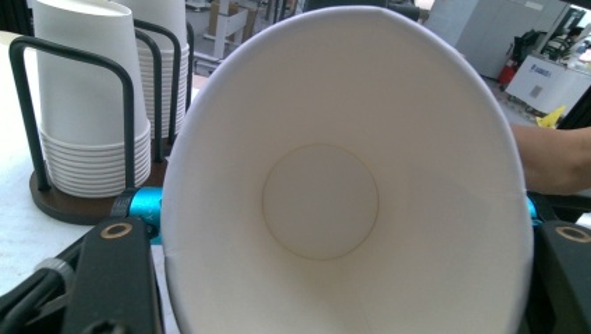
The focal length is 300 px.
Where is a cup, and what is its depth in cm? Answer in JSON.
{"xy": [342, 194], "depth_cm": 12.4}
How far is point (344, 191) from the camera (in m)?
0.124
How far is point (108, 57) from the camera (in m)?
0.198
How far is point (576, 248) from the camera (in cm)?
6.3
